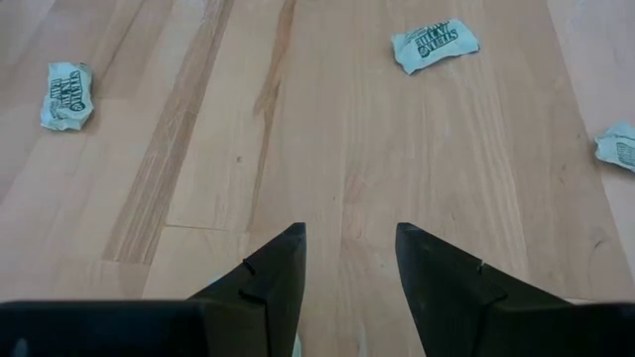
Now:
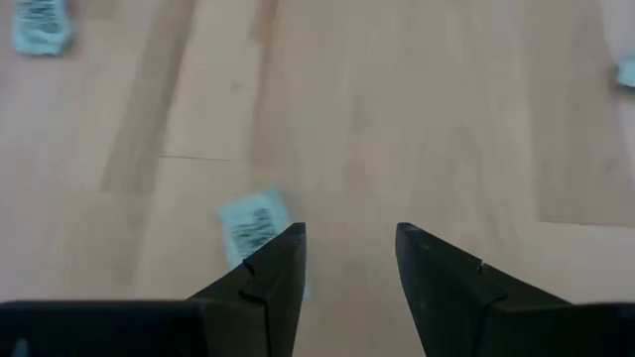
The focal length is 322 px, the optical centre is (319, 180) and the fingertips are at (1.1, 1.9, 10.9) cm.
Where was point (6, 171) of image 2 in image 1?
[10, 240]
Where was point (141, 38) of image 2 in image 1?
[154, 115]
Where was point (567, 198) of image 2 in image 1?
[559, 271]
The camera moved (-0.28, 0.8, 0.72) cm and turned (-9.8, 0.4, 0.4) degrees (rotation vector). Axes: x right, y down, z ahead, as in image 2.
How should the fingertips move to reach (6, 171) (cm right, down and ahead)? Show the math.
Same point in image 1: (10, 240)
Lens distortion: small
Corrected for the turn = (10, 240) rotated by (9.8, -0.4, -0.4) degrees = (11, 187)
Disparity in y = 187 - 171 = 16 px
Pixels from centre = 187 - 180 = 7 px
Depth = (focal length * move down - pixels from centre * move ahead) / disparity = (322 * 0.8 - 7 * 0.72) / 16 = (257.6 - 5.04) / 16 = 252.56 / 16 = 15.8 cm
Right of the camera ~ -15.5 cm
Down from the camera ~ -0.5 cm
From the fingertips = (right, down, depth) - fingertips = (-15.5, -0.5, 15.8) - (1.1, 1.9, 10.9) = (-16.6, -2.4, 4.9) cm
Would the fingertips close on that exact spot? no
